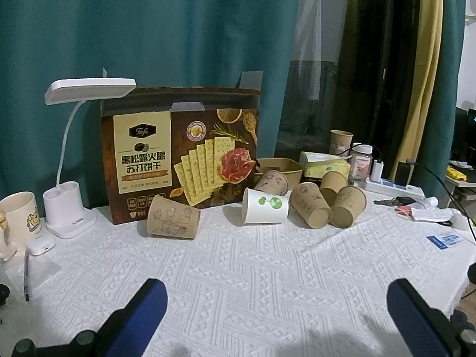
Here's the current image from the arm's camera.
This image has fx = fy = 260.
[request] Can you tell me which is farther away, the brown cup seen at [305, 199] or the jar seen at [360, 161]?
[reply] Probably the jar.
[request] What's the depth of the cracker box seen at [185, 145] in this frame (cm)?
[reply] Estimated at 47.3cm.
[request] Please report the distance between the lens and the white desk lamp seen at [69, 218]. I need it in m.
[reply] Estimated at 0.398m.
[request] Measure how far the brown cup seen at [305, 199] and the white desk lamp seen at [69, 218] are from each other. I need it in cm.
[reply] About 48.6cm.
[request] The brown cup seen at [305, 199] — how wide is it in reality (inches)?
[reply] My estimate is 2.4in.
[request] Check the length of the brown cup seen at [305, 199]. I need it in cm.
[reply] That's around 9.9cm.
